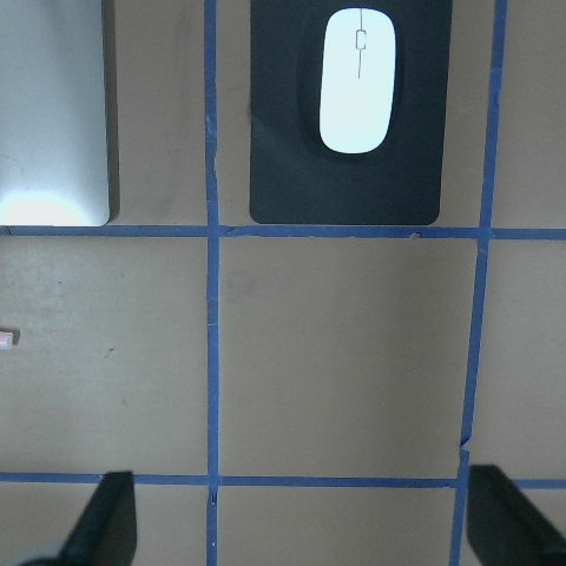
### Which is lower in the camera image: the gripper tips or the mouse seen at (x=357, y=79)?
the gripper tips

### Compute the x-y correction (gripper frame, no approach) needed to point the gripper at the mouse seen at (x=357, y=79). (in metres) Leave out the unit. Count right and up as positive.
(0.068, 0.189)

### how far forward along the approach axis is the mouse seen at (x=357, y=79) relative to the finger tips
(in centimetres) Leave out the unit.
30.4

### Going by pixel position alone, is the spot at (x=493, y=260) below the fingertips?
no

